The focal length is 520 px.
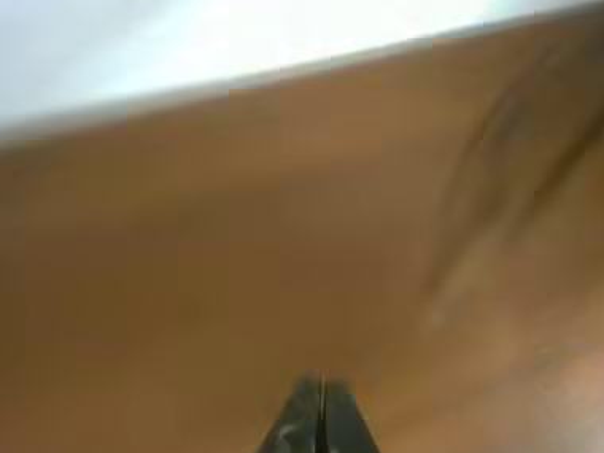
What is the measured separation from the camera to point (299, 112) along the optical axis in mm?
696

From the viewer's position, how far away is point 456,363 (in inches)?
21.61

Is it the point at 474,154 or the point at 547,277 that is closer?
the point at 547,277

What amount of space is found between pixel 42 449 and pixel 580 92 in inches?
32.10

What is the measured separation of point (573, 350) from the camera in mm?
560

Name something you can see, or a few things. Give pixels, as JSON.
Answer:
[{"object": "smeared cable", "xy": [522, 143]}]

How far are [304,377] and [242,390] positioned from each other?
0.06 metres

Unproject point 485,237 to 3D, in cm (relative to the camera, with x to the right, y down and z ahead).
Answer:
(22.6, 1.4, 62.2)

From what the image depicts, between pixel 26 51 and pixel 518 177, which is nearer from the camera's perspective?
pixel 26 51

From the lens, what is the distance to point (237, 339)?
55.1cm

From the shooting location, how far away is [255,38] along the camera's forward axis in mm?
631

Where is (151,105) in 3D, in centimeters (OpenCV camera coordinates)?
(-19.2, -15.5, 67.3)

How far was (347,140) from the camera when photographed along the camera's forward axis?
0.68 meters

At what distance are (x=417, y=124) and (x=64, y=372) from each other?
20.30 inches

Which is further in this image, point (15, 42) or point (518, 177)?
point (518, 177)

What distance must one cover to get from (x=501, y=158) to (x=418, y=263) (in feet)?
0.67

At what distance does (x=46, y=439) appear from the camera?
1.637 feet

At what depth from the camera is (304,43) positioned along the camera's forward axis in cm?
66.4
